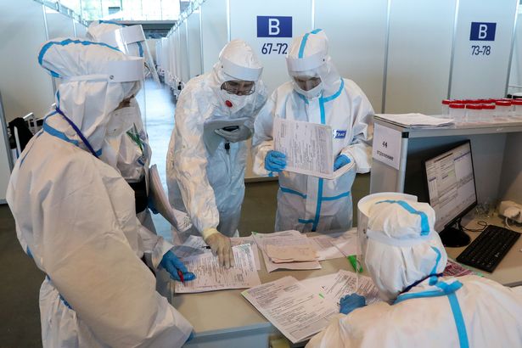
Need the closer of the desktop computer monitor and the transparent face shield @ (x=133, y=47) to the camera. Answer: The desktop computer monitor.
